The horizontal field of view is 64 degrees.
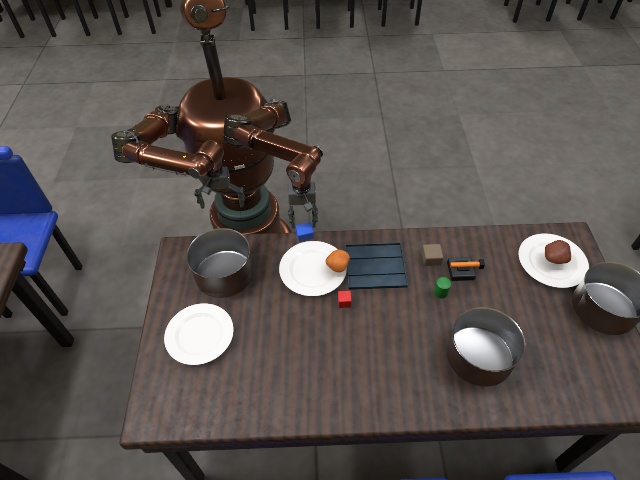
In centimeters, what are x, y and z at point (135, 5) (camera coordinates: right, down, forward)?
(-187.6, -238.4, 519.9)

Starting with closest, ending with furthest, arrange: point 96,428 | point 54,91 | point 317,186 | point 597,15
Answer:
point 96,428
point 317,186
point 54,91
point 597,15

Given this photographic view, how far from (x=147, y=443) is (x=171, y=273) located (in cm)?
68.9

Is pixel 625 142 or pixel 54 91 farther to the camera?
pixel 54 91

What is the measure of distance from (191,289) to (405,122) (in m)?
2.501

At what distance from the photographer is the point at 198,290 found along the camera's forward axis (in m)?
2.078

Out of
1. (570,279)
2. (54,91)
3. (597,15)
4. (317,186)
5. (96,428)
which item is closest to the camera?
(570,279)

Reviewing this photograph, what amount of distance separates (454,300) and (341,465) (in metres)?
1.001

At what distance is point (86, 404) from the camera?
2607 mm

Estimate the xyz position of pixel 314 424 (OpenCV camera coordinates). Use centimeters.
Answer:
(-1.9, 62.5, 173.3)

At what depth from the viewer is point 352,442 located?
180.6 cm

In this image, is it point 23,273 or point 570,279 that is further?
point 23,273

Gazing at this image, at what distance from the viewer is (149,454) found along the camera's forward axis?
8.037ft

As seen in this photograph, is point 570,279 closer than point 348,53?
Yes

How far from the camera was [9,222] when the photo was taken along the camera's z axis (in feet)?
8.971

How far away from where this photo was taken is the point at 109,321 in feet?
9.540

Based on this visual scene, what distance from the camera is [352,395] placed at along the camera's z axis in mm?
1794

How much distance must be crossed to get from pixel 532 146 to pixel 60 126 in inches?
142.42

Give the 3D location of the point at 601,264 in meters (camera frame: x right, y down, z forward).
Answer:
(1.083, 0.094, 1.967)

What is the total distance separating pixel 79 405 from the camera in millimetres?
2605

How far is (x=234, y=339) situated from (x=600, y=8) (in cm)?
511.4

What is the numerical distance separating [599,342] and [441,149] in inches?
84.60

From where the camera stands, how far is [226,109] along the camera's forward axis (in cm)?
214.7
